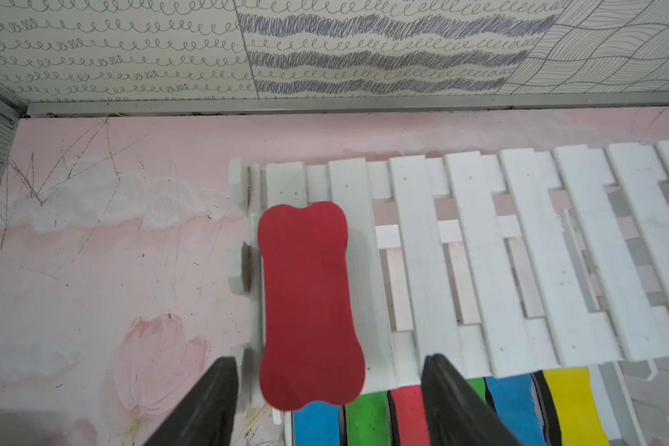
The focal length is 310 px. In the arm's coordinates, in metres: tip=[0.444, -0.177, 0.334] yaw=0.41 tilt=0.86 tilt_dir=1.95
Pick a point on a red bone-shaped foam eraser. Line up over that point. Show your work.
Red bone-shaped foam eraser: pixel (305, 293)
Going straight down, the gripper lands at: (328, 368)
Gap right in the picture ≈ -0.009 m
Gap up in the picture ≈ 0.024 m
Picture right, in the arm's axes = (cos(yaw), sin(yaw)) = (cos(0.41), sin(0.41)) = (0.917, 0.399)
Picture up, in the arm's axes = (-sin(yaw), cos(yaw)) = (-0.399, 0.917)
Move = gap right · picture right + gap up · picture up = -0.009 · (0.917, 0.399) + 0.024 · (-0.399, 0.917) = (-0.018, 0.018) m
Goal = tip + move = (0.444, -0.177) + (-0.018, 0.018) = (0.426, -0.159) m
Length of the move = √((-0.018)² + 0.018²) = 0.025 m
Lined up before moving (within 0.02 m)? 0.025 ≥ 0.02, so no
